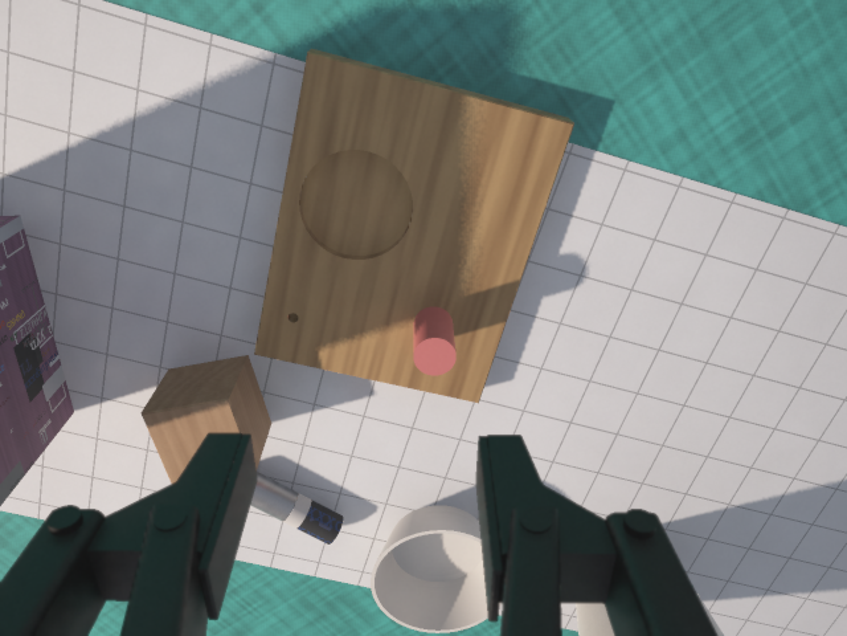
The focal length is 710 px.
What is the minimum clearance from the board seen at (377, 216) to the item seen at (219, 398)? 8 mm.
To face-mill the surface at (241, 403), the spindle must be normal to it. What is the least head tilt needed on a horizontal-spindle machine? 0 deg.
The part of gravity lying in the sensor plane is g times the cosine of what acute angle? 64 deg.
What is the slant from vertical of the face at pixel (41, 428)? 0 deg.
